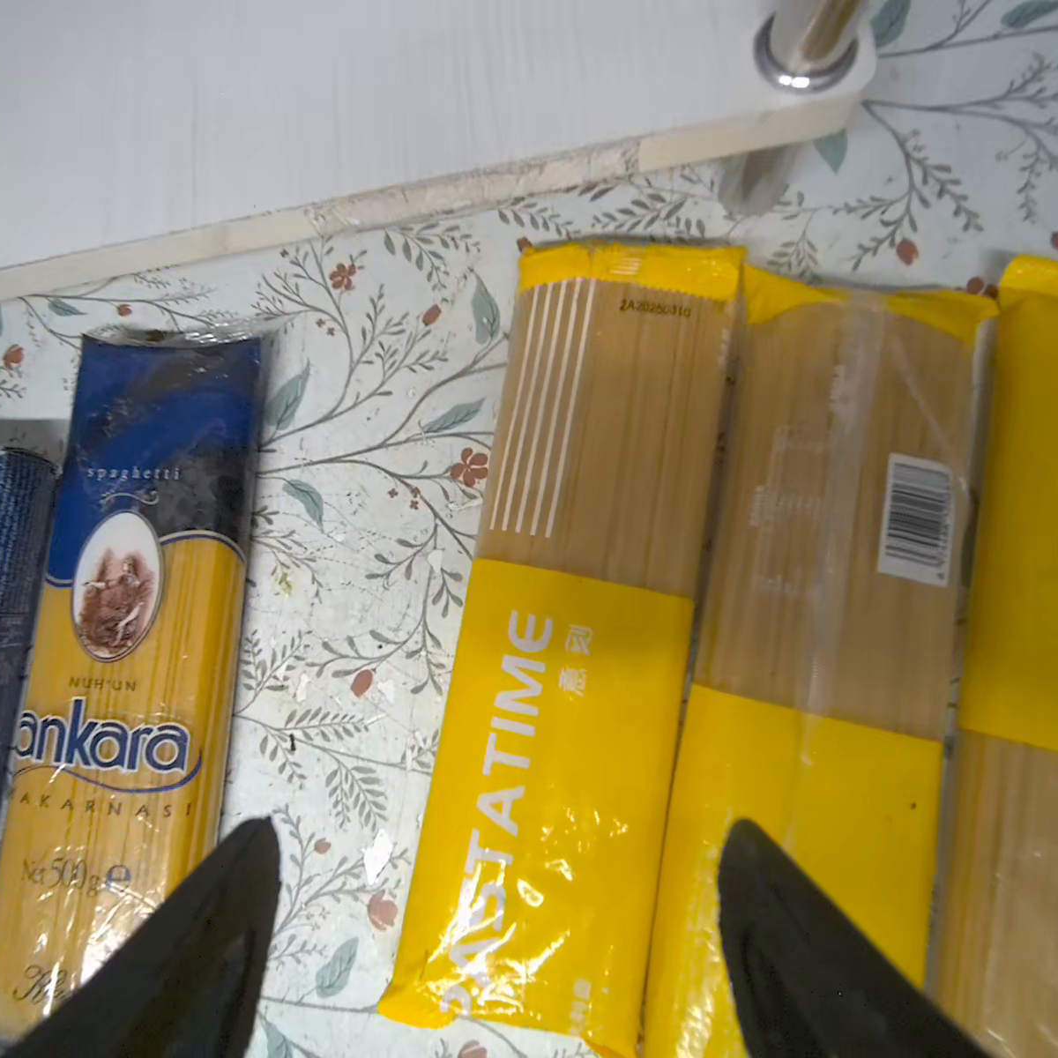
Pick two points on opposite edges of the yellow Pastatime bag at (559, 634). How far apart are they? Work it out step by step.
Physical size ≈ 8.0 cm
Edges: (464, 619), (687, 654)
Size in pixels = √((687 - 464)² + (654 - 619)²) = 226 px
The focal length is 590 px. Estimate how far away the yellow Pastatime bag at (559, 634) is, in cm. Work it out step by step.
Depth = focal length × physical size / size in pixels = 590 × 8.0 / 226 = 20.9 cm
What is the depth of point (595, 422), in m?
0.223
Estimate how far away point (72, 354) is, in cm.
28.9
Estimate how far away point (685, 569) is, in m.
0.212
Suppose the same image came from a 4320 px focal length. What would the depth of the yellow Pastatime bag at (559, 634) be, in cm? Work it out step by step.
Depth = focal length × physical size / size in pixels = 4320 × 8.0 / 226 = 152.9 cm
